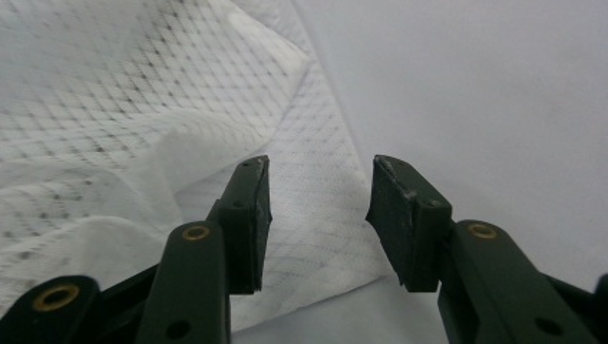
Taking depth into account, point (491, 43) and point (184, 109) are 15 cm apart.
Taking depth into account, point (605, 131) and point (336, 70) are 12 cm apart.
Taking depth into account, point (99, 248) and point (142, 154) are 4 cm apart.
